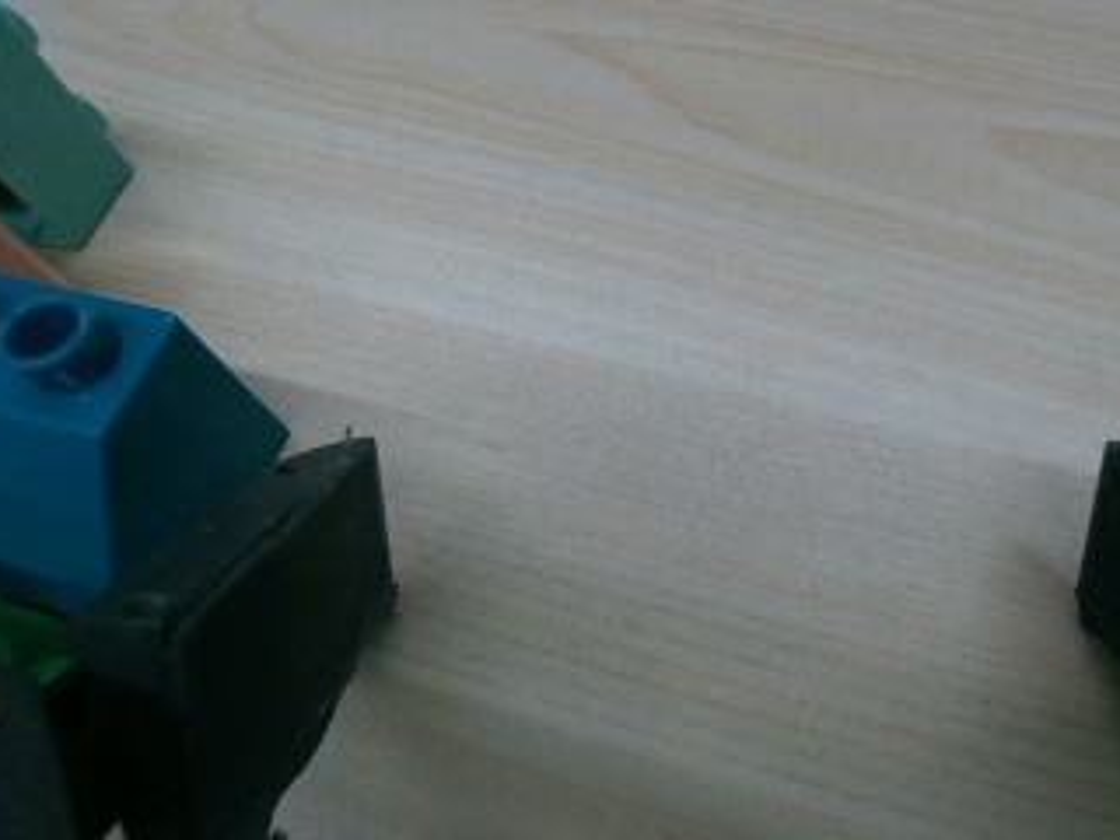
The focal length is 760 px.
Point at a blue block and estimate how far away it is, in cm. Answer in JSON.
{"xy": [99, 432], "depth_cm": 7.7}
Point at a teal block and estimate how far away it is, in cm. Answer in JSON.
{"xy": [22, 148], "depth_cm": 11.4}
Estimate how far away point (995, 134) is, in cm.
13.7
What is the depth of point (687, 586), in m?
0.100
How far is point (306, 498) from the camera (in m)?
0.071
